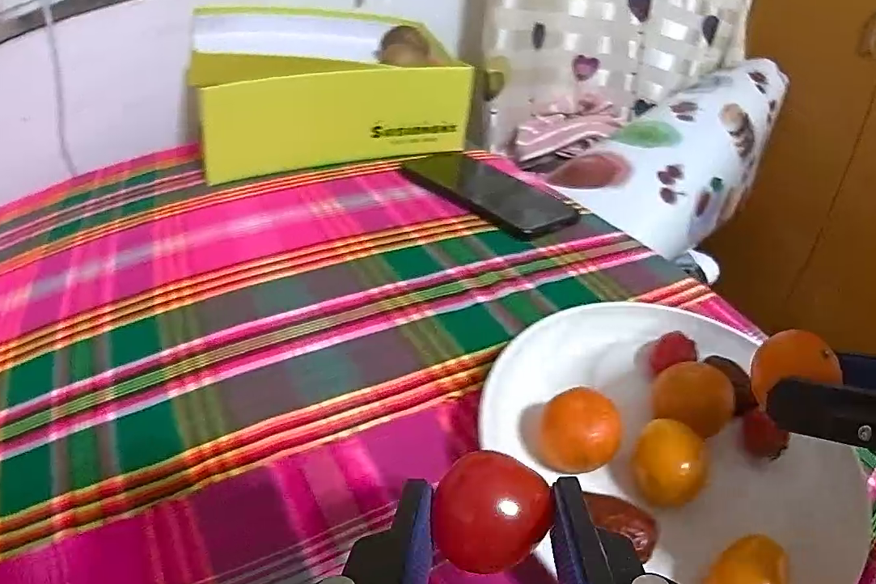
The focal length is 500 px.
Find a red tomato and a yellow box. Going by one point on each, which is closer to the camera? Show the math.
Red tomato: pixel (491, 512), depth ≈ 10.7 cm
Yellow box: pixel (330, 112), depth ≈ 39.9 cm
Compare the depths: 10.7 < 39.9
Closer to the camera: red tomato
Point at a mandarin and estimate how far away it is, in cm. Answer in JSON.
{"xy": [794, 364], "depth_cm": 14.9}
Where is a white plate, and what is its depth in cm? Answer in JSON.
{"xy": [799, 524], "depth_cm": 19.7}
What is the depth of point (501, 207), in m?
0.380
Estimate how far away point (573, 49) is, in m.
0.662
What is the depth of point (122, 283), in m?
0.266
